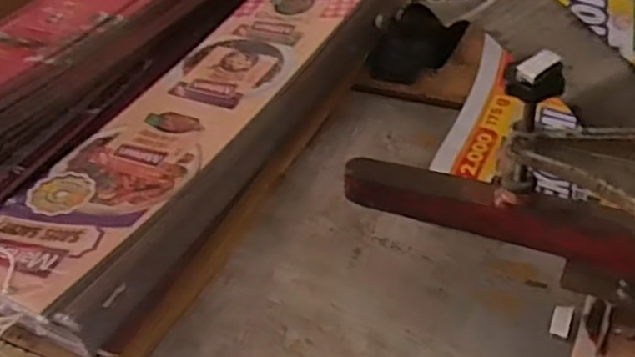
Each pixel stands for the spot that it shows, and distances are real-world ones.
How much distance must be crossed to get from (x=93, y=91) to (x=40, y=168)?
96 millimetres

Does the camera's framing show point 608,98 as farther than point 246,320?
No

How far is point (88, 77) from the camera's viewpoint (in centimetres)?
66.0

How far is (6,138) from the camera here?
1.954ft

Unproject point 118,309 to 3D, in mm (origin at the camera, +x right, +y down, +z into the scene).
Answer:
(-150, 99, 498)

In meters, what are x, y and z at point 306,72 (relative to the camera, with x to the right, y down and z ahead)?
(-0.011, -0.104, 0.671)

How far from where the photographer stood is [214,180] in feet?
1.861

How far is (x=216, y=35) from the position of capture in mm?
722

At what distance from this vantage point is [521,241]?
1.546 ft

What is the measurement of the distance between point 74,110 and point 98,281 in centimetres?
23.6

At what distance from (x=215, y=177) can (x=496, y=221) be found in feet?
0.779

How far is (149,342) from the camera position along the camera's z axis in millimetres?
502

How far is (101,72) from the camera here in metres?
0.671

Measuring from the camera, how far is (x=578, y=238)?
0.452 meters

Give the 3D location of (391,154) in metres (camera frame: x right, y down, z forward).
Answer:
(0.072, -0.022, 0.650)

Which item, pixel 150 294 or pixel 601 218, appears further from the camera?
pixel 150 294

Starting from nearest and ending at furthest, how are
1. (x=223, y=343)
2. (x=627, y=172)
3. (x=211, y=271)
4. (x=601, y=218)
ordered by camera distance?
(x=627, y=172), (x=601, y=218), (x=223, y=343), (x=211, y=271)

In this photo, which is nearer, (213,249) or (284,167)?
(213,249)

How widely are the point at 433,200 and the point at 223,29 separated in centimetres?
34.5

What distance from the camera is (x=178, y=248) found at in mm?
544

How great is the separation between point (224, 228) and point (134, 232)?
0.098m

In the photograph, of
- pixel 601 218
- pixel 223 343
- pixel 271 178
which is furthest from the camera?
pixel 271 178

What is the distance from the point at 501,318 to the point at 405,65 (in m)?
0.332
